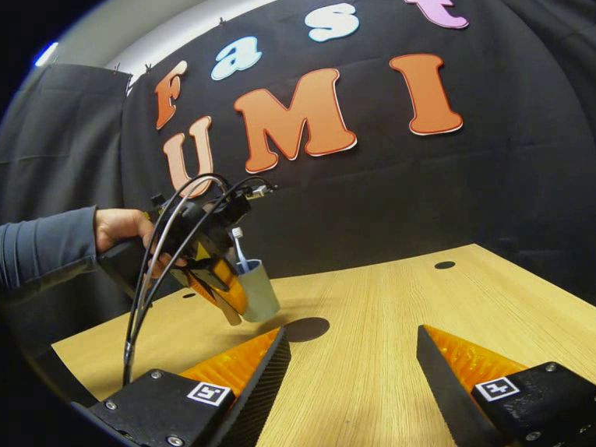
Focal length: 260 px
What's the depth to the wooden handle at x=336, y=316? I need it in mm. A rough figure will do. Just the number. No wooden handle in view.
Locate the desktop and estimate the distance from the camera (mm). x=392, y=302, 409 mm
